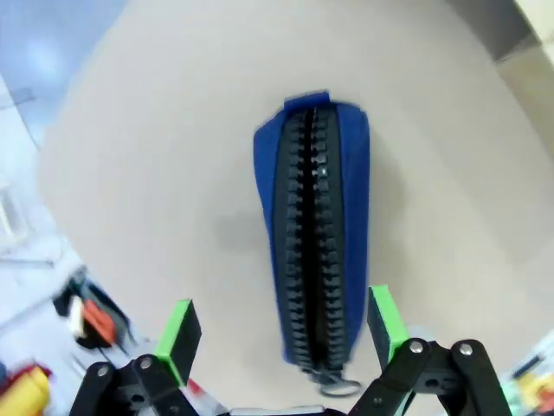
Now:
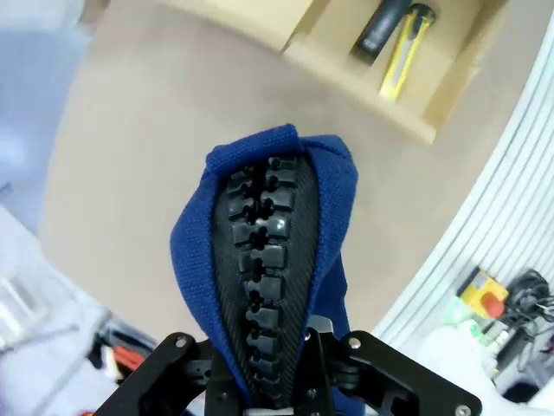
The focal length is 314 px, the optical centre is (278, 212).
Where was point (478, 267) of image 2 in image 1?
[537, 357]
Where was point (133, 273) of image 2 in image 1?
[161, 252]
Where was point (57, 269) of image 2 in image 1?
[48, 205]
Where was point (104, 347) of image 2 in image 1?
[74, 296]
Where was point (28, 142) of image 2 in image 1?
[67, 53]
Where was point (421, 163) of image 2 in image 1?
out of view
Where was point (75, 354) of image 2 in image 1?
[44, 291]
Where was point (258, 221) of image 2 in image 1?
moved
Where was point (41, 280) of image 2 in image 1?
[31, 202]
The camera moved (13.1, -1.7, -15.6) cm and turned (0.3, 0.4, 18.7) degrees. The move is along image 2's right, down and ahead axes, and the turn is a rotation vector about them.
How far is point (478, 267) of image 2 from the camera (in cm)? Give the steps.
Same point in image 1: (537, 357)
Lens distortion: too large to triangulate
Depth ~ 55.2 cm
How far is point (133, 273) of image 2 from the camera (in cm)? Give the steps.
Same point in image 1: (161, 252)
Lens distortion: too large to triangulate
Depth ~ 47.3 cm
